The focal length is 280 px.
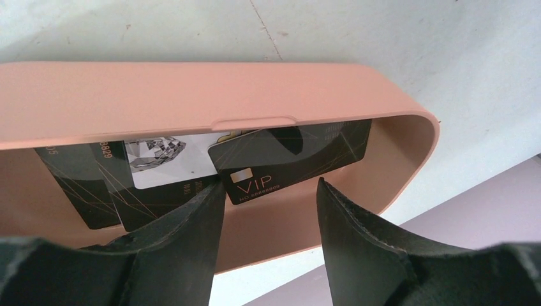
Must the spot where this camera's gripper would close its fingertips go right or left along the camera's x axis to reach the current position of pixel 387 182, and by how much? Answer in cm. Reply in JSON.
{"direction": "right", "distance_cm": 6.2}

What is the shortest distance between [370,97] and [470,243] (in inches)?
14.61

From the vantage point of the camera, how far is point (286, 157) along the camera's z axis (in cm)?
13.7

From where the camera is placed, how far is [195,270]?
0.090m

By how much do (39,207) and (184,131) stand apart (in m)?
0.085

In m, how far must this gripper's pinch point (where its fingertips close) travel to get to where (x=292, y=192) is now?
0.026

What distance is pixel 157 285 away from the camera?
6.1cm

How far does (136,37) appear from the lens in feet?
0.298

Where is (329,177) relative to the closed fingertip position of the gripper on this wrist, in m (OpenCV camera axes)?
(0.036, -0.002, 0.020)

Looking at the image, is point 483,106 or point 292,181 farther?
point 483,106

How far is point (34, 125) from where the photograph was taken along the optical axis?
0.061 meters

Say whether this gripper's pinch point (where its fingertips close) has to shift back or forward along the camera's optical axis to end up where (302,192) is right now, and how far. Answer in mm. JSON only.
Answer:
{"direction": "forward", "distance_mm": 23}

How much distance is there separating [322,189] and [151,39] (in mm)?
94

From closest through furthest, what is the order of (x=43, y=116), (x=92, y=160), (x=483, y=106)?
(x=43, y=116)
(x=92, y=160)
(x=483, y=106)

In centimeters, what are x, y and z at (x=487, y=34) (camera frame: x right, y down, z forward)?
(11.9, -6.6, 15.1)

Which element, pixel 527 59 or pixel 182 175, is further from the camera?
pixel 527 59

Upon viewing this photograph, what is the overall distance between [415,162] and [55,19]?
0.146 m

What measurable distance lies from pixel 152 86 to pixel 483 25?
0.551ft

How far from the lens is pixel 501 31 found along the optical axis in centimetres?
15.3

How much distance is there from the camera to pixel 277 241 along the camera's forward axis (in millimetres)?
152

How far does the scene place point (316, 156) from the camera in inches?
5.65

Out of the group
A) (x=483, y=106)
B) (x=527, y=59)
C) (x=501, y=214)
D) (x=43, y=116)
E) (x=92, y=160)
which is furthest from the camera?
(x=501, y=214)

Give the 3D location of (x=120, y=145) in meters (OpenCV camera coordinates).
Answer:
(-0.056, -0.003, 0.101)

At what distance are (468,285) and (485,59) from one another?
0.180m

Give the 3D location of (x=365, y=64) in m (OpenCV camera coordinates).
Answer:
(0.046, -0.044, 0.135)

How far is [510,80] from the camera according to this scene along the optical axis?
0.635ft
